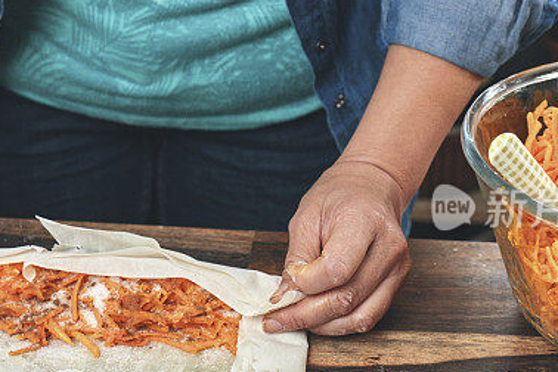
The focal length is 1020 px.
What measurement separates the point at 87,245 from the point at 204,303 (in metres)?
0.17

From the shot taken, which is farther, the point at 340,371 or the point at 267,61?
the point at 267,61

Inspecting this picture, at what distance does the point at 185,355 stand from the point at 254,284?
13cm

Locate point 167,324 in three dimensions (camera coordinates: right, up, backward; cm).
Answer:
(-12, -15, -109)

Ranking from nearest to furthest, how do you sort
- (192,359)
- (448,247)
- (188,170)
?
(192,359)
(448,247)
(188,170)

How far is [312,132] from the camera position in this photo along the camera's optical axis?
59.0 inches

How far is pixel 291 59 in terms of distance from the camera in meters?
1.41

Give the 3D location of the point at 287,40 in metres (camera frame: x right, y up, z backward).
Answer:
(0.01, 0.20, -1.39)

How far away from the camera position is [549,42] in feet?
8.18

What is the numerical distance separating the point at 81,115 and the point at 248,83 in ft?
0.84

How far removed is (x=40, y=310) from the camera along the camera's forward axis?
1.10 meters

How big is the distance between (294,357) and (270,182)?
0.51 m

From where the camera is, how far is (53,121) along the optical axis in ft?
4.80

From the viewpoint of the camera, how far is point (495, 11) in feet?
4.00

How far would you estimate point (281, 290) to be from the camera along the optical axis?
1.08 m

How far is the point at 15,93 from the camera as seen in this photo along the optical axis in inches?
57.6

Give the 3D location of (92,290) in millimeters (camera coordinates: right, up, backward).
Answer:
(-209, -117, -1128)

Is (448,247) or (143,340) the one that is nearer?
(143,340)

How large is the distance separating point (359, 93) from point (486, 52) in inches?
9.3

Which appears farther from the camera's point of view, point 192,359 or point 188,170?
point 188,170

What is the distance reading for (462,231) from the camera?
264 cm

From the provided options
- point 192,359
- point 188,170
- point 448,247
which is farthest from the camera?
point 188,170

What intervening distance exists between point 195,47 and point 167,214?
1.11ft
